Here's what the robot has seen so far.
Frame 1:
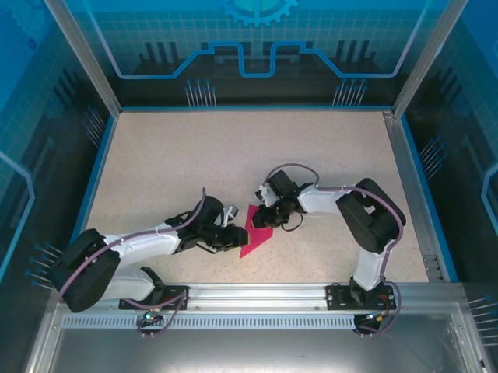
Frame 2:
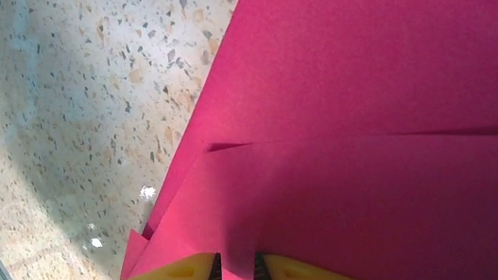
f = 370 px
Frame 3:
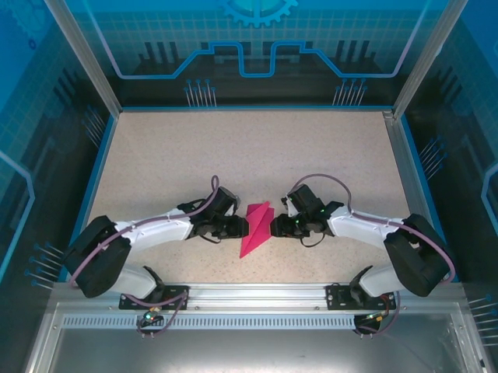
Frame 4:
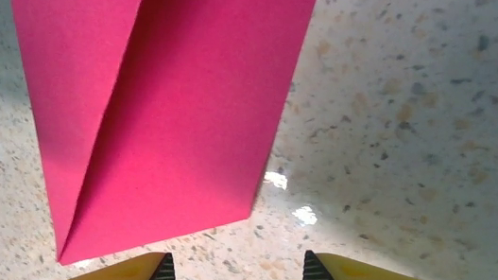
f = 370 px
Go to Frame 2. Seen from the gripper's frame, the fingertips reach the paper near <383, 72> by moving 2.4 centimetres to the right, 5.4 centimetres up and 0.7 centimetres back.
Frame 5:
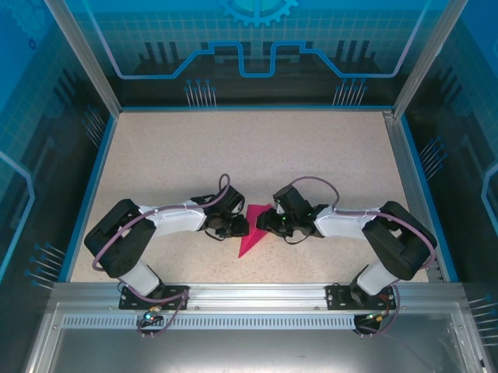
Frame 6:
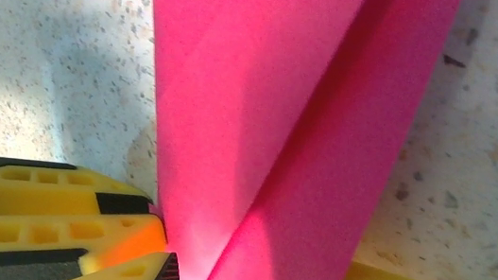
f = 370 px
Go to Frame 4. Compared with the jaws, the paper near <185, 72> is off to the left.
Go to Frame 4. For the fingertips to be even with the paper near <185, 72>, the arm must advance 4.8 centimetres.
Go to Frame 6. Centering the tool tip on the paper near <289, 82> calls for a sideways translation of 1.2 centimetres to the right.
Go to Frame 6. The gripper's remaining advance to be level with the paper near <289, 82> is 1.7 centimetres.
